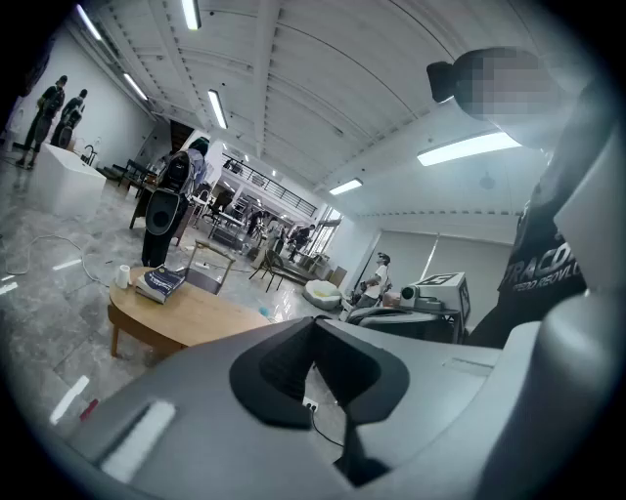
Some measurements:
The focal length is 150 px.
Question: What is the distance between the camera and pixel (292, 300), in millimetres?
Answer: Around 2890 millimetres

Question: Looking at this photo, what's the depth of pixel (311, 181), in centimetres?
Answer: Around 437.5 centimetres

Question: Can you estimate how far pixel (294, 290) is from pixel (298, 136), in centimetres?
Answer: Around 343.0 centimetres

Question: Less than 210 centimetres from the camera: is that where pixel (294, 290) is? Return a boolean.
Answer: False

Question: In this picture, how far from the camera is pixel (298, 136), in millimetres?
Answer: Around 2527 millimetres

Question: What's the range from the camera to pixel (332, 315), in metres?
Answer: Around 3.069 metres

